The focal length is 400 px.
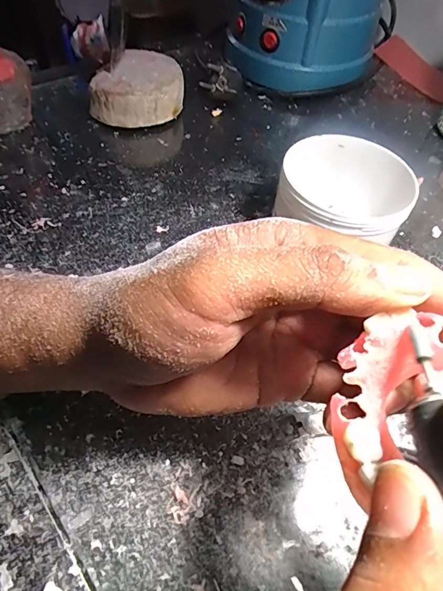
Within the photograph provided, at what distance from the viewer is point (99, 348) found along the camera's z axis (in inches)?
5.88

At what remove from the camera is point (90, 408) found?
0.740 feet

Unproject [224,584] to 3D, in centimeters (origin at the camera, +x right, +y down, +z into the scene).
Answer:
(0.2, 13.1, 18.3)

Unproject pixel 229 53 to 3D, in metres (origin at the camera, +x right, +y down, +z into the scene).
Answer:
(0.009, -0.283, 0.472)

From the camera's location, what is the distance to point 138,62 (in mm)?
402

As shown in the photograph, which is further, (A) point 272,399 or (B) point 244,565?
(B) point 244,565

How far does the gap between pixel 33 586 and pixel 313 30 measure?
18.86 inches

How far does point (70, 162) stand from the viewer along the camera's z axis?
35.2 cm

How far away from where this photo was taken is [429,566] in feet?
0.254

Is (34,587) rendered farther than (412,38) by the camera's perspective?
No

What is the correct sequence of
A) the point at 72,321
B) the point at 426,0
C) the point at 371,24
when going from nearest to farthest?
the point at 72,321, the point at 371,24, the point at 426,0

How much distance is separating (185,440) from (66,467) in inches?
2.43

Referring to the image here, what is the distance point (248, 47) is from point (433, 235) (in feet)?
0.936

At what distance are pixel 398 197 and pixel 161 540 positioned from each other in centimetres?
24.7

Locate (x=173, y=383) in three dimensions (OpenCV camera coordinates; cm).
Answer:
(-1.9, 3.5, 16.0)

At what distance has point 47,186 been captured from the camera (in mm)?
333

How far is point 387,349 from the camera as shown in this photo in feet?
0.396

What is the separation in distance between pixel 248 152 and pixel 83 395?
26.8cm

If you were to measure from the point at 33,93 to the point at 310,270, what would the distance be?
1.278 ft

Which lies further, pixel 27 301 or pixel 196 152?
pixel 196 152

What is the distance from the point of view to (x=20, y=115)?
367 millimetres

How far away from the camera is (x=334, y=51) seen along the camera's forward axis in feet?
1.413

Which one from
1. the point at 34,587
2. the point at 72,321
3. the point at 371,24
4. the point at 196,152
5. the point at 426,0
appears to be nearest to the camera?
the point at 72,321
